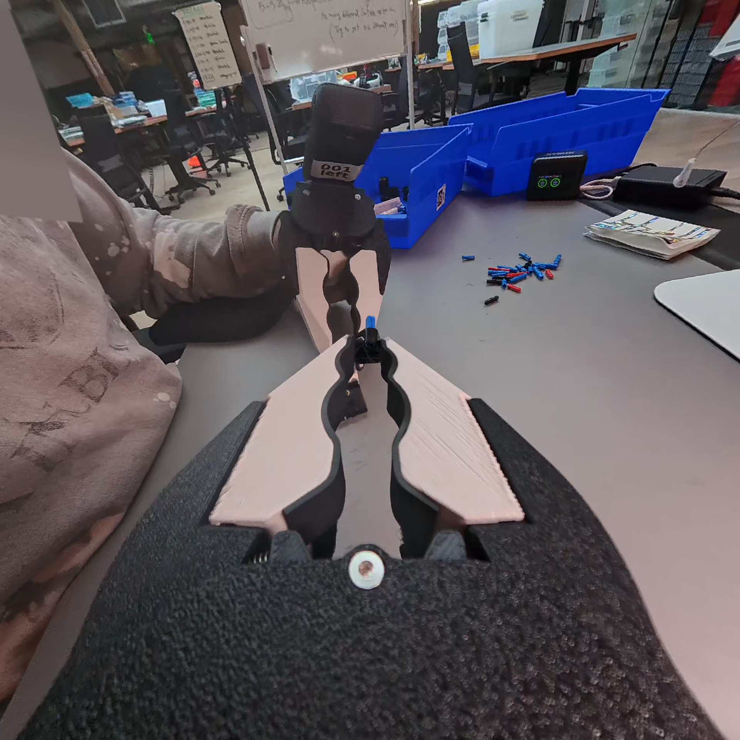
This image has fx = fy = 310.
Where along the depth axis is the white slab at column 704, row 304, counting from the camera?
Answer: 27.7 cm
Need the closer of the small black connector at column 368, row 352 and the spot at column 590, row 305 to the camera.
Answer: The small black connector at column 368, row 352
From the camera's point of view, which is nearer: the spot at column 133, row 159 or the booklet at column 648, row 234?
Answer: The booklet at column 648, row 234
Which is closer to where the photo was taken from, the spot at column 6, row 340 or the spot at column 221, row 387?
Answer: The spot at column 6, row 340
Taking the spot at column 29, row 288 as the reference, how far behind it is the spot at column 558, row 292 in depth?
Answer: 12.5 cm
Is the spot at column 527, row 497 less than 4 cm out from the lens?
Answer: No
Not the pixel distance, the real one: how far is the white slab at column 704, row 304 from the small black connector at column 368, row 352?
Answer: 33.1 cm
